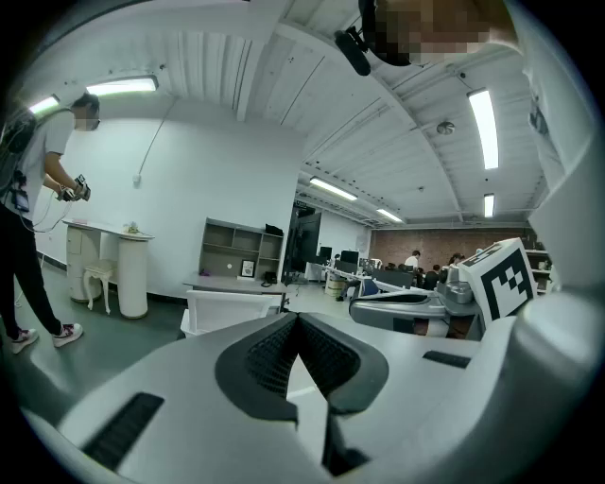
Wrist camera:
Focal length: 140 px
camera depth of the desk near column 231, row 283 - 1.30 m
estimated depth of the chair near column 227, row 313 - 0.68 m
point column 328, row 179 depth value - 3.03 m
point column 207, row 288 distance from viewpoint - 1.07 m
depth at point column 203, row 256 - 1.40 m
distance from camera to point column 346, row 282 - 3.71 m
